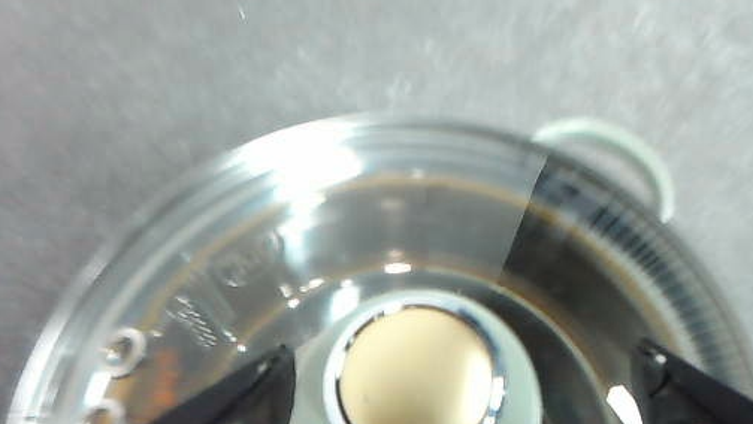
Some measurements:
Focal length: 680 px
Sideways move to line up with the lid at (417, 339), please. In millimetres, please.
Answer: 12 millimetres to the left, more or less.
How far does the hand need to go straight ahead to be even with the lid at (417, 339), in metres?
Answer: Around 0.042 metres forward.
